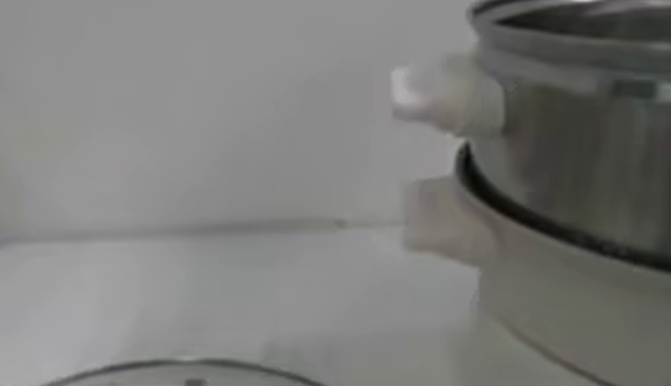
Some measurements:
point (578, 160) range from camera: 29 cm
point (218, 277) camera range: 62 cm
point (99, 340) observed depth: 53 cm
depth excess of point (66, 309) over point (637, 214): 30 cm
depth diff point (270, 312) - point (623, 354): 27 cm
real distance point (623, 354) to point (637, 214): 6 cm
